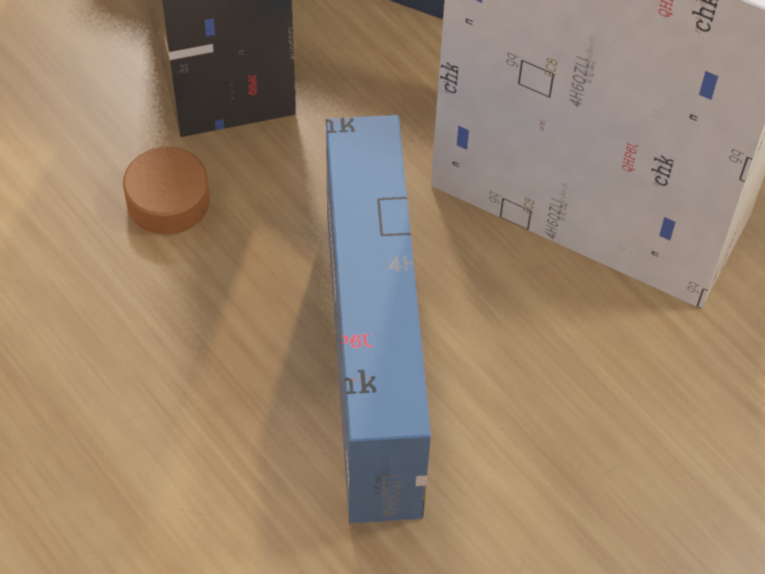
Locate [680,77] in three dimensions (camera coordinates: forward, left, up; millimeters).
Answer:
(760, -130, 91)

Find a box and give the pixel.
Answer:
(376, 321)

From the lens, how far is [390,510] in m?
0.813

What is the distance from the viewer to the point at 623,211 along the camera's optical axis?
857 millimetres

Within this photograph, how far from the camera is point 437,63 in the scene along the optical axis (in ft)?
3.183

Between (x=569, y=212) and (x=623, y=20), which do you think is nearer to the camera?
(x=623, y=20)

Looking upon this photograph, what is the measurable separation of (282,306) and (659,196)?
0.650ft

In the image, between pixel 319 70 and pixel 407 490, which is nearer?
pixel 407 490

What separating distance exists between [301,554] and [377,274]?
13.8cm

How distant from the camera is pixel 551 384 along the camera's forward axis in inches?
34.05

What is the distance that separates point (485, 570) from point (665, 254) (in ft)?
0.603

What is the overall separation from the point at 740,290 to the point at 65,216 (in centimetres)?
35.3

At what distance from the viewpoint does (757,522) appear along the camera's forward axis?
2.716 feet

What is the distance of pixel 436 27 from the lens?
984 mm

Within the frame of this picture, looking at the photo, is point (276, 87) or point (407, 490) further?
point (276, 87)

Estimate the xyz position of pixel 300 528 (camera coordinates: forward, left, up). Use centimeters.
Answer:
(82.2, 3.9, -11.4)

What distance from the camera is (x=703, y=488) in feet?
2.745

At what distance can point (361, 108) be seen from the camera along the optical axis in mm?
953
